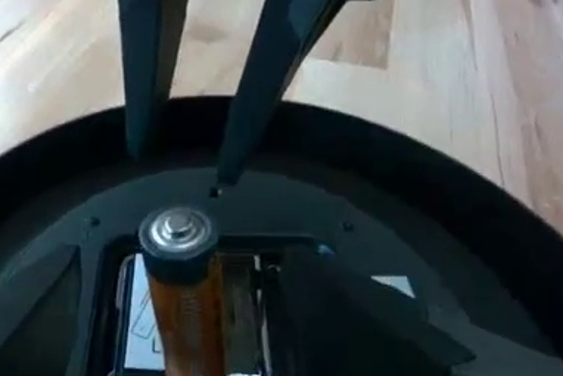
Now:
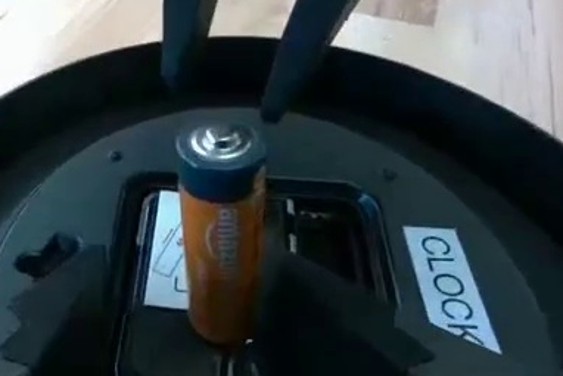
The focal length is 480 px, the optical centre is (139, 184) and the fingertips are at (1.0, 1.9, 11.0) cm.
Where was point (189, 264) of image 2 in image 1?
[165, 335]
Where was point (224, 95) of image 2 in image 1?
[194, 149]
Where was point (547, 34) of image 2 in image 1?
[488, 70]
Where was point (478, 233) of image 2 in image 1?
[427, 280]
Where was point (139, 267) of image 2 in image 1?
[119, 329]
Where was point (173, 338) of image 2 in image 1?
out of view
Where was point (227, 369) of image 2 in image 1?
out of view
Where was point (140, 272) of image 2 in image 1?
[120, 334]
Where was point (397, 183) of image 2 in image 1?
[354, 234]
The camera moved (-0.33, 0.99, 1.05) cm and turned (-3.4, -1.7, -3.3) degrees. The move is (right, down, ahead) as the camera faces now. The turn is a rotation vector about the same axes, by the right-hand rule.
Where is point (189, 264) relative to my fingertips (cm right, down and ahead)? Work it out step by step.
In image 1: (165, 335)
Lens distortion: small
With the camera's turn undone = (165, 335) rotated by (3.4, 1.7, 3.3) degrees = (171, 306)
Parallax in y = 306 - 264 = 42 px
Pixels from centre = 306 - 184 = 122 px
Depth = (focal length * move down - pixels from centre * move ahead) / parallax = (480 * 0.99 - 122 * 1.05) / 42 = (475.2 - 128.1) / 42 = 347.1 / 42 = 8.3 cm
Right of the camera = (x - centre x) * depth / focal length = (189 - 139) * 8.3 / 480 = 0.9 cm
Down from the camera = (y - centre y) * depth / focal length = (264 - 184) * 8.3 / 480 = 1.4 cm
Offset = (right, down, depth) - fingertips = (0.9, 1.4, 8.3) - (1.0, 1.9, 11.0) = (-0.1, -0.5, -2.7) cm
Between the fingers? maybe
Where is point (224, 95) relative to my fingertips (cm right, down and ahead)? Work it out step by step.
In image 1: (194, 149)
Lens distortion: small
With the camera's turn undone = (194, 149) rotated by (3.4, 1.7, 3.3) degrees = (212, 124)
Parallax in y = 124 - 95 = 29 px
Pixels from centre = 124 - 184 = -60 px
Depth = (focal length * move down - pixels from centre * move ahead) / parallax = (480 * 0.99 - (-60) * 1.05) / 29 = (475.2 - (-63)) / 29 = 538.2 / 29 = 18.6 cm
Right of the camera = (x - centre x) * depth / focal length = (224 - 139) * 18.6 / 480 = 3.3 cm
Down from the camera = (y - centre y) * depth / focal length = (95 - 184) * 18.6 / 480 = -3.4 cm
Offset = (right, down, depth) - fingertips = (3.3, -3.4, 18.6) - (1.0, 1.9, 11.0) = (2.3, -5.3, 7.6) cm
Between the fingers? no
